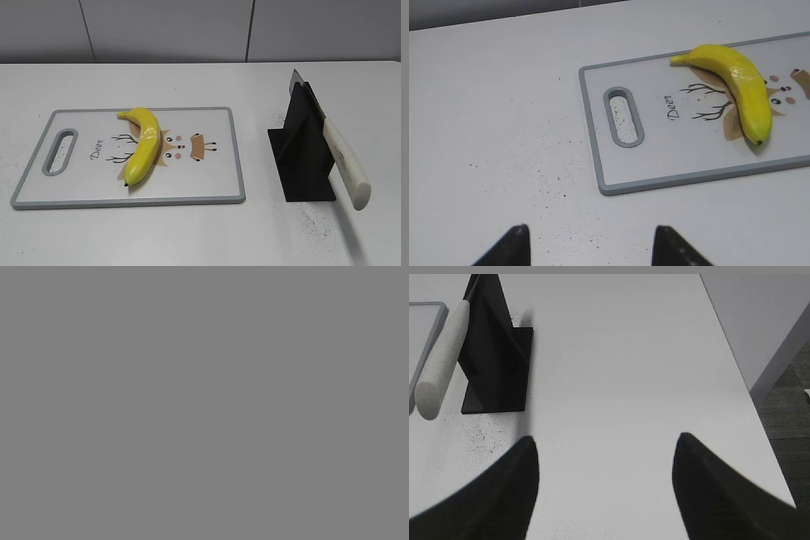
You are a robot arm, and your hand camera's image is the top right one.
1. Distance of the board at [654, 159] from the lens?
Maybe 421 millimeters.
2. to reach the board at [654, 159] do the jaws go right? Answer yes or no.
yes
